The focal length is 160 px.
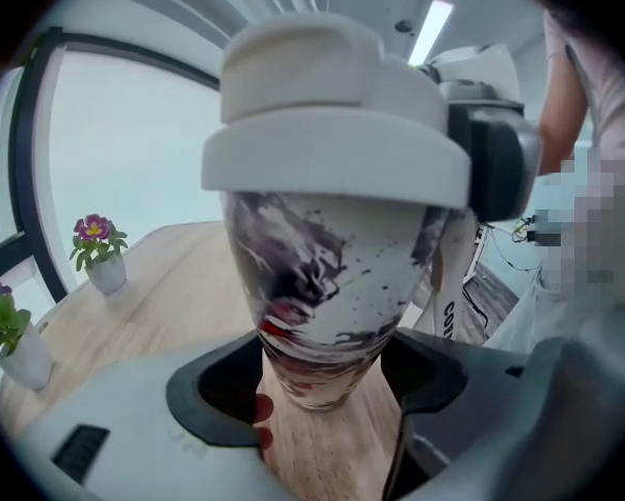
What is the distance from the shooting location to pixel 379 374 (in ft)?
0.430

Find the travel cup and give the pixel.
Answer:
[322,293]

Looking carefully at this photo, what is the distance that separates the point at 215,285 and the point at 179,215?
0.937 metres

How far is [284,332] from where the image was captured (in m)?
0.062

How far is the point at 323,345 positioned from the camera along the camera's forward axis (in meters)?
0.060

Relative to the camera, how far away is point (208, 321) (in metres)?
0.181

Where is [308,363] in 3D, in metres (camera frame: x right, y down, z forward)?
(-0.002, 0.056, 0.068)

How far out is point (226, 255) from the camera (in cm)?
35.9

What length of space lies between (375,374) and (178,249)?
0.522 meters

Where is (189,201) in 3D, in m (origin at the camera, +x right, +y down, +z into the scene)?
(-0.772, -0.311, 0.844)

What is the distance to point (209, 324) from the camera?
176mm

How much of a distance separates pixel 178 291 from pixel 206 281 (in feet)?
0.176

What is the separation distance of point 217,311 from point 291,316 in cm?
20.3

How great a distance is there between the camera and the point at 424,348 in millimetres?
58

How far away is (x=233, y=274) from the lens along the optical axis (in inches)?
11.37
